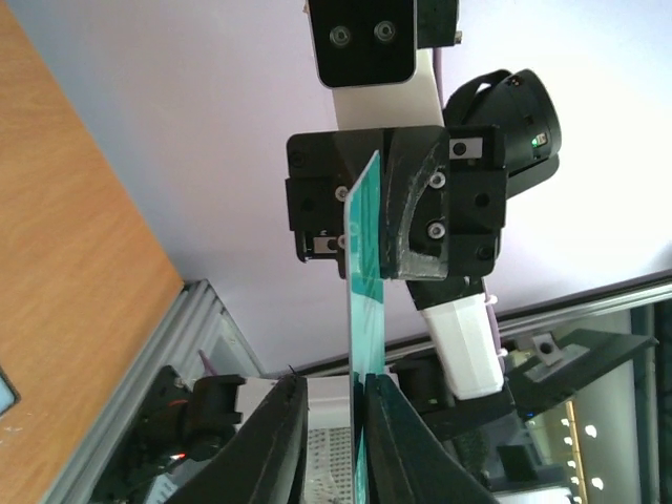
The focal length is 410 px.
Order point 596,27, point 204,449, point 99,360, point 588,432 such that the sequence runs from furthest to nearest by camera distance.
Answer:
point 588,432
point 596,27
point 99,360
point 204,449

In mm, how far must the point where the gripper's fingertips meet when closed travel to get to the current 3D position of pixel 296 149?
122

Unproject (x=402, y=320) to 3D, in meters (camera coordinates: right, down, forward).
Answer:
(0.139, 0.143, 0.819)

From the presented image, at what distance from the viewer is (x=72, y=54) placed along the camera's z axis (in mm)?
593

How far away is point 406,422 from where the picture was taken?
2.70 inches

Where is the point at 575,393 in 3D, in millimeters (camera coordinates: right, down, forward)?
(367, 217, 614)

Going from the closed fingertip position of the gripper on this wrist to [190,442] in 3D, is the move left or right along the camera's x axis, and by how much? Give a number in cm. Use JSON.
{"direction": "left", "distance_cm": 16.6}

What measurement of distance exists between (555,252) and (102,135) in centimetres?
79.5

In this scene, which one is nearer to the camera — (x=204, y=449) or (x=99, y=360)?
(x=204, y=449)

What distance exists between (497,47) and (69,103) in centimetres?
61.3

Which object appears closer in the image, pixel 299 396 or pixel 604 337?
pixel 299 396

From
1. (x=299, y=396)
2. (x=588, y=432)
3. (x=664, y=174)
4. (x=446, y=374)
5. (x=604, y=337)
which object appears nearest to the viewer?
(x=299, y=396)

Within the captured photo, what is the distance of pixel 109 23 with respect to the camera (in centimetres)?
57.5

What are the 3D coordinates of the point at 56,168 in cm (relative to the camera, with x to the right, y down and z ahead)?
(-35.8, -10.4, 52.7)

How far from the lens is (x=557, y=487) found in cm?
302.9

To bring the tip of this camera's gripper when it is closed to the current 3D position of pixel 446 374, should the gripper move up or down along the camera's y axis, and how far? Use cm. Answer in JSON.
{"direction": "down", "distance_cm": 9.6}

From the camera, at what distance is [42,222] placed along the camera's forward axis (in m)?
0.485

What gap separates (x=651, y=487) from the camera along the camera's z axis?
3834mm

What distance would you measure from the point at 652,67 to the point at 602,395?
4.025 meters

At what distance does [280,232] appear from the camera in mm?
737

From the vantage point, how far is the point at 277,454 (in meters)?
0.061

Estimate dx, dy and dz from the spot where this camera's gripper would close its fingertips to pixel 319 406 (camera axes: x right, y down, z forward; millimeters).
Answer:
(-16, 147, 375)

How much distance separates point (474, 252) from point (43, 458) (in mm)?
466

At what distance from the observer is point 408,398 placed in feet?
1.583

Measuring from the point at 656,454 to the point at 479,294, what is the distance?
188.40 inches

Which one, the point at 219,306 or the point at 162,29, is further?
the point at 219,306

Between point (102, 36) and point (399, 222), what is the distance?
0.653 meters
